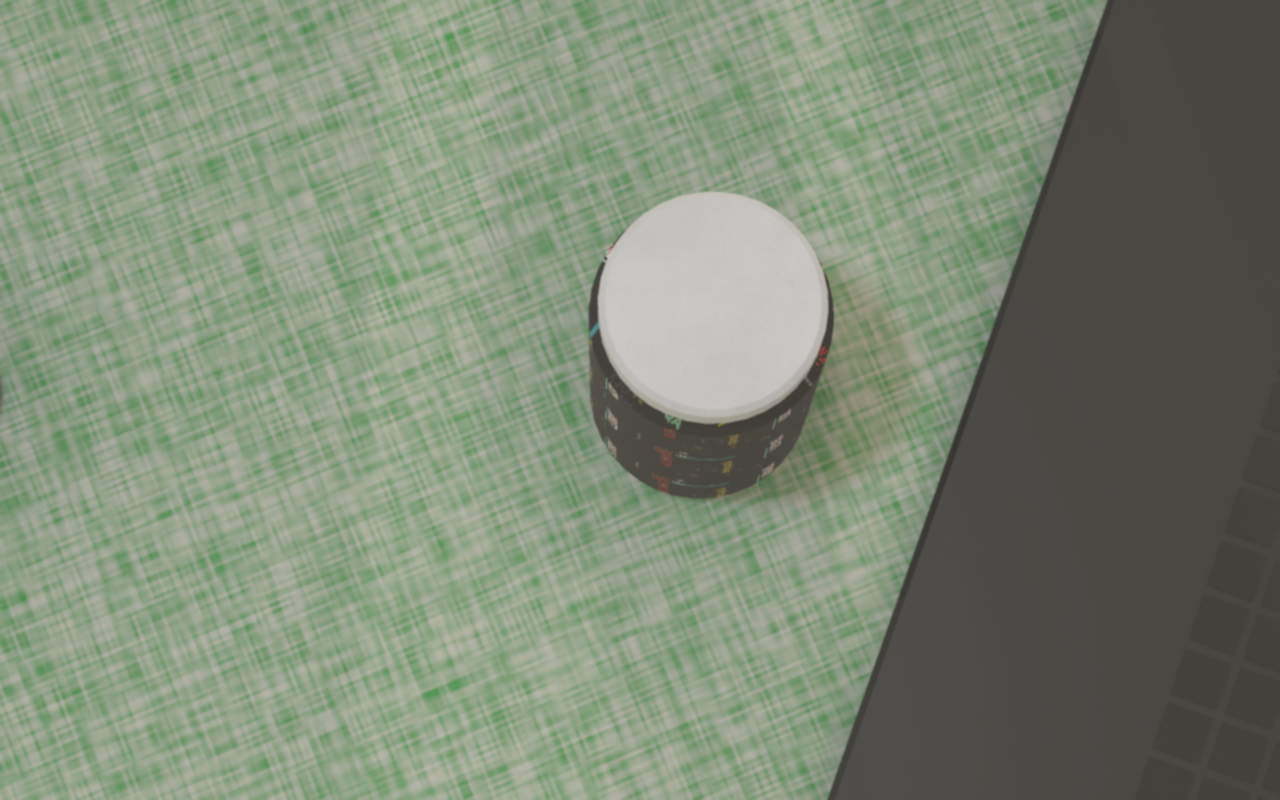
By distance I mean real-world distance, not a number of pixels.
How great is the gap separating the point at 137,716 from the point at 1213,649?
35.6 centimetres

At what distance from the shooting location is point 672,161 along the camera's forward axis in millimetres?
1212

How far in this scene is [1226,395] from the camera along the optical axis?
1188 mm

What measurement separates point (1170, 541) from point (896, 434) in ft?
0.321

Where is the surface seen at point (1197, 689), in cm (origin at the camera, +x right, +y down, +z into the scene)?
(18.3, 9.5, 117.0)

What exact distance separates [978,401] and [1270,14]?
0.168 metres

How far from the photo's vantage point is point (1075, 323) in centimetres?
119.2

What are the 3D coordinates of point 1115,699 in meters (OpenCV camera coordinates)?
(0.156, 0.098, 1.170)

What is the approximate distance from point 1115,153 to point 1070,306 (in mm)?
55

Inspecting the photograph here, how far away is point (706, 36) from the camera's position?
1220mm

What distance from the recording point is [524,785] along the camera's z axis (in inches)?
46.27

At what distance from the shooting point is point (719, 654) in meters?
1.183

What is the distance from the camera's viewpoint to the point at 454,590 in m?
1.186

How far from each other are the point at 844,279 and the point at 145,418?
240 millimetres

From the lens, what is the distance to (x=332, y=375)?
1.198 meters

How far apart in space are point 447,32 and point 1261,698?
13.94 inches

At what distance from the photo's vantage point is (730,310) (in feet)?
3.437

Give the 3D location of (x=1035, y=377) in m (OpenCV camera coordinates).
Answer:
(0.132, -0.008, 1.188)
